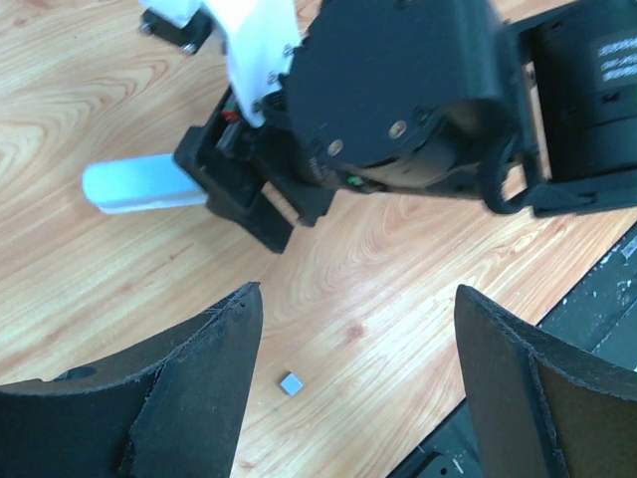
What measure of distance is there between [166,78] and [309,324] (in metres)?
0.227

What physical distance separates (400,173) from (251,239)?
0.230 m

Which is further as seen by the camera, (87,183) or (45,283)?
(45,283)

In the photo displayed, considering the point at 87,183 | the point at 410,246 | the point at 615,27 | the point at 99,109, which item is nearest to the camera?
the point at 615,27

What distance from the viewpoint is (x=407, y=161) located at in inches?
5.17

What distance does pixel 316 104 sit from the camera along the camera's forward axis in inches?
5.47

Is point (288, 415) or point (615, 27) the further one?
point (288, 415)

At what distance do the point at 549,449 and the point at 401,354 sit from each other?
314mm

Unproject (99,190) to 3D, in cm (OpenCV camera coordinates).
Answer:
(-13.7, -3.0, 28.5)

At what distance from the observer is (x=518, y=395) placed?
85 mm

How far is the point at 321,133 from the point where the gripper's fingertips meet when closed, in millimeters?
55

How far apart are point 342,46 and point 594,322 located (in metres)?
0.444

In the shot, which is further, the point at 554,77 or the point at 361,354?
the point at 361,354

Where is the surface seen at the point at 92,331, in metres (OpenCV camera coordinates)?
(-0.159, 0.065, 0.318)

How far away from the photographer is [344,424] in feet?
1.165

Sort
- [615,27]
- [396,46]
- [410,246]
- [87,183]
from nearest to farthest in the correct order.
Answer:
1. [396,46]
2. [615,27]
3. [87,183]
4. [410,246]

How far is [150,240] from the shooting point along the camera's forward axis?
0.335 meters

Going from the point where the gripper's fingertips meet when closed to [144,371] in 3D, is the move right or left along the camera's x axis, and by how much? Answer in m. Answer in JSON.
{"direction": "left", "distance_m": 0.043}

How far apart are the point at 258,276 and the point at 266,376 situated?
0.261 feet

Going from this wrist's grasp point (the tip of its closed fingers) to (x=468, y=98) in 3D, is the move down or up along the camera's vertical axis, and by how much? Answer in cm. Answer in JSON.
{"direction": "up", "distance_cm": 5.6}

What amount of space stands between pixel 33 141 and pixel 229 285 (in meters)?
0.170

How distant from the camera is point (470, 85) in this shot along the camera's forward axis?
0.110 m

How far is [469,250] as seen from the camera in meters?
0.408

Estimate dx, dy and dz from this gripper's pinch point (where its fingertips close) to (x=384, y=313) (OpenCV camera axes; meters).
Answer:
(0.045, 0.047, 0.228)

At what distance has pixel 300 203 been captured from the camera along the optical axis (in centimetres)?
25.8

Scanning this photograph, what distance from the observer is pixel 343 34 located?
0.435ft

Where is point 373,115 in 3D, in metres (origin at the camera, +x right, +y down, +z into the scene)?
(0.016, -0.037, 0.126)
